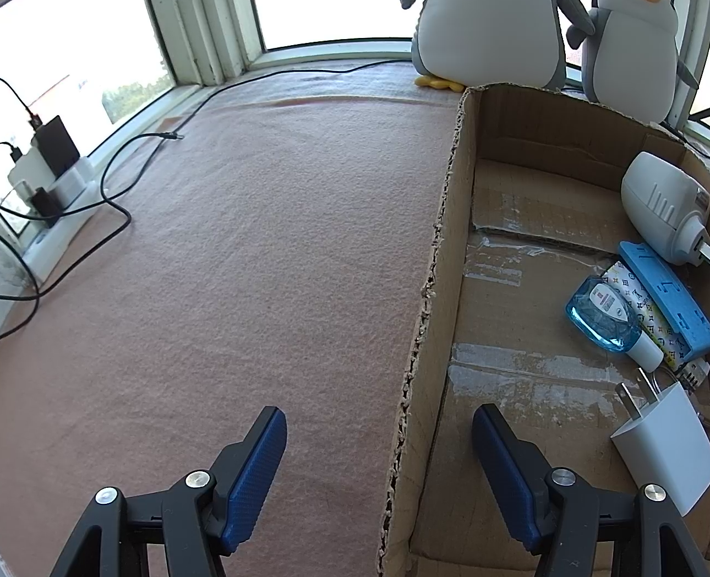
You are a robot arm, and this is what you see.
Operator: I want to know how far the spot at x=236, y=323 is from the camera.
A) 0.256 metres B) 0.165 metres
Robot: B
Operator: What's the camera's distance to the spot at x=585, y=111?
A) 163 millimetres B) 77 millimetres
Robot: A
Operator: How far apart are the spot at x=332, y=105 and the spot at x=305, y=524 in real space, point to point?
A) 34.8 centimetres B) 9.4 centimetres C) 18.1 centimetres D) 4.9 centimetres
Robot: A
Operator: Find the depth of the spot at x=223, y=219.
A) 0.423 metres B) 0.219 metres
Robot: B
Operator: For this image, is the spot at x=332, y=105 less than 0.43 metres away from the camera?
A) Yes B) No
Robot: A
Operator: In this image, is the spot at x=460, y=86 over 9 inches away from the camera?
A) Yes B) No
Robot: A
